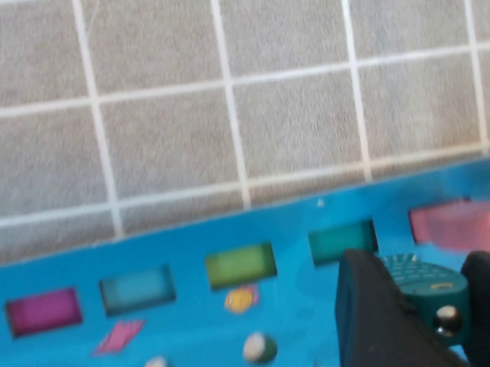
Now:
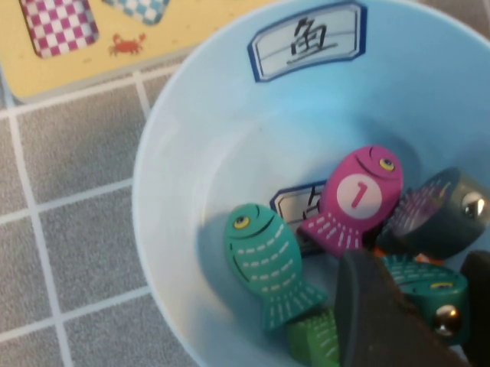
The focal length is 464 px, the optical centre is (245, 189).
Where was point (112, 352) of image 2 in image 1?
out of view
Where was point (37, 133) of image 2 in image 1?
out of view
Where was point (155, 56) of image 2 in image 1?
out of view
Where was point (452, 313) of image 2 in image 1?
moved
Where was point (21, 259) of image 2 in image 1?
out of view
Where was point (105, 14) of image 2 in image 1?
out of view
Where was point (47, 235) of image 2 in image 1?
out of view
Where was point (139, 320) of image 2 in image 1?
out of view
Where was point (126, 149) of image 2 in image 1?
out of view
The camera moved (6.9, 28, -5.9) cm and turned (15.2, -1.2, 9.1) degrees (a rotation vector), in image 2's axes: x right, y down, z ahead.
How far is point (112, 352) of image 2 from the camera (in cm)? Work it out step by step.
Match in image 1: out of view, so can't triangulate
Depth ≈ 17.2 cm
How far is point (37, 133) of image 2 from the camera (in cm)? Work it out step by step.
Match in image 1: out of view, so can't triangulate
Depth ≈ 19.5 cm
